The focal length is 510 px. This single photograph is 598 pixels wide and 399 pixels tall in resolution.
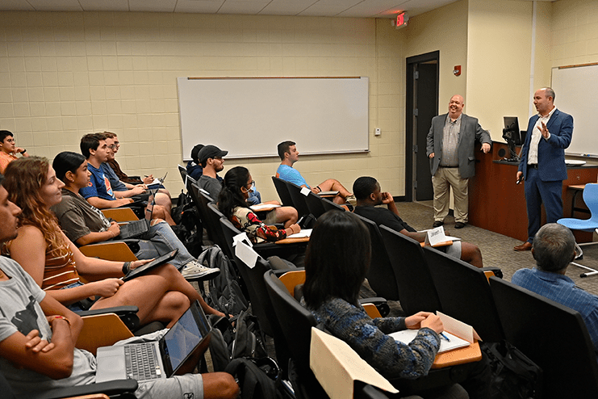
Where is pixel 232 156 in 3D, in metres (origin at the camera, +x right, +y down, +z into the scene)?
(-0.99, -0.64, 7.60)

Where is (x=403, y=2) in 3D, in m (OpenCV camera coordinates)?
(1.41, -2.64, 6.84)

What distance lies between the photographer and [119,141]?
720 centimetres

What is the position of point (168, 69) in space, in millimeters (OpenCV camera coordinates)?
(-1840, -1834, 7219)

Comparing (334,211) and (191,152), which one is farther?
(191,152)

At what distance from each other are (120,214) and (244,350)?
284 centimetres

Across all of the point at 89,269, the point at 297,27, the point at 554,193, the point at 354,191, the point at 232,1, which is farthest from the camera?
the point at 297,27

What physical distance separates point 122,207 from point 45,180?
92.2 inches

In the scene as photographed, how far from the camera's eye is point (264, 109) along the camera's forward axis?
7657 mm

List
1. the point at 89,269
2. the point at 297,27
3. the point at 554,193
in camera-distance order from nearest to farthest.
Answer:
the point at 89,269
the point at 554,193
the point at 297,27

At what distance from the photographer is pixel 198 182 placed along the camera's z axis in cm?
503

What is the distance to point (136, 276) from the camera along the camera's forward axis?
249 centimetres

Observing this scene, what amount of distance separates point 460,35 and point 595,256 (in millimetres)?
3424

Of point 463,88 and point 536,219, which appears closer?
point 536,219

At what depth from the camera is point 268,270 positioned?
205 centimetres

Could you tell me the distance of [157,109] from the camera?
7283 millimetres

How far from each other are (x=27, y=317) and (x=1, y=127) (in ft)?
20.3

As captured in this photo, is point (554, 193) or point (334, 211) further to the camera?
point (554, 193)

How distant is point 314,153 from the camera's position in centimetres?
796

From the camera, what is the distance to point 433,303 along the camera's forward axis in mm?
2488

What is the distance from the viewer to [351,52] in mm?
7912

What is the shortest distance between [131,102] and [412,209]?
4430 millimetres

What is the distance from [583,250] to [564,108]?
2.44 meters
